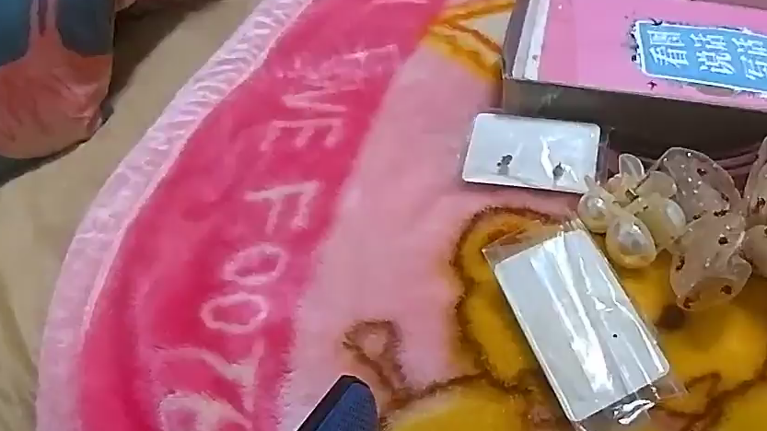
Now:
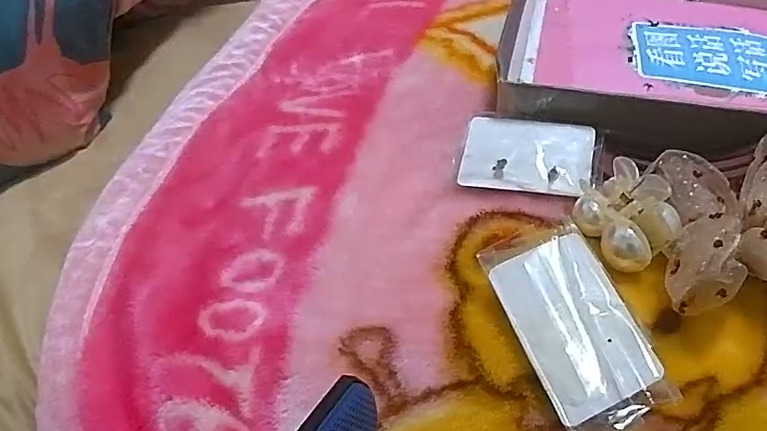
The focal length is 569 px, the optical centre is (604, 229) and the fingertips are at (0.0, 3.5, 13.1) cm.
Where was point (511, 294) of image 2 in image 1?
[517, 289]
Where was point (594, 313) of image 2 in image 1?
[600, 308]
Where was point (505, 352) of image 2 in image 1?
[510, 346]
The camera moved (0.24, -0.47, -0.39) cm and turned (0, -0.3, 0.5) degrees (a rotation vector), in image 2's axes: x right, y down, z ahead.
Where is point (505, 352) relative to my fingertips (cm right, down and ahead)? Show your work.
In image 1: (510, 346)
Lens distortion: small
With the camera's turn undone = (510, 346) rotated by (0, 0.3, -0.5) degrees = (514, 347)
Disparity in x = 514 - 505 = 9 px, too small to triangulate
Depth by eye ≈ 20.8 cm
Right of the camera = (x - centre x) × depth / focal length = (505 - 604) × 20.8 / 569 = -3.6 cm
Down from the camera = (y - centre y) × depth / focal length = (352 - 229) × 20.8 / 569 = 4.5 cm
From the fingertips = (right, down, depth) - fingertips = (-3.6, 4.5, 20.8) - (0.0, 3.5, 13.1) = (-3.6, 1.0, 7.7) cm
Between the fingers? no
